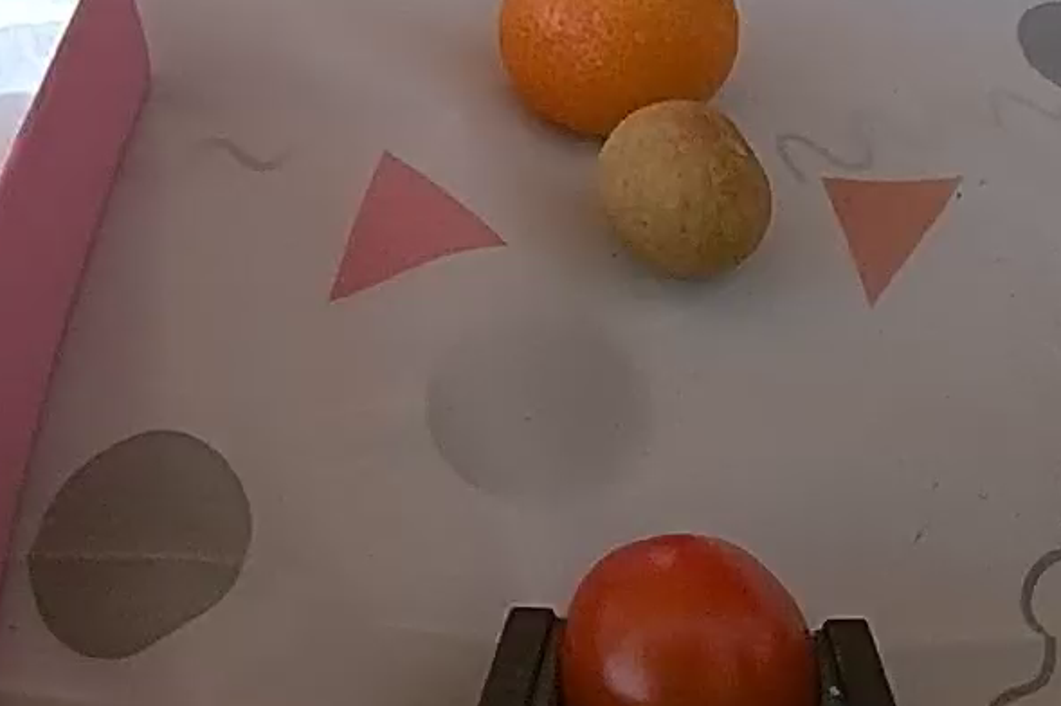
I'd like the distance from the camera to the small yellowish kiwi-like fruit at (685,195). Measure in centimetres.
Estimated at 15.3 cm.
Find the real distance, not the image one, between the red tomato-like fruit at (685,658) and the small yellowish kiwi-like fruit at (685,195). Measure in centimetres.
That's roughly 7.1 cm.
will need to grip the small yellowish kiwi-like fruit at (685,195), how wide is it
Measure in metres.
About 0.023 m across.
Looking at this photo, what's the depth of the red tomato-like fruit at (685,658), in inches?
4.1 in or so.
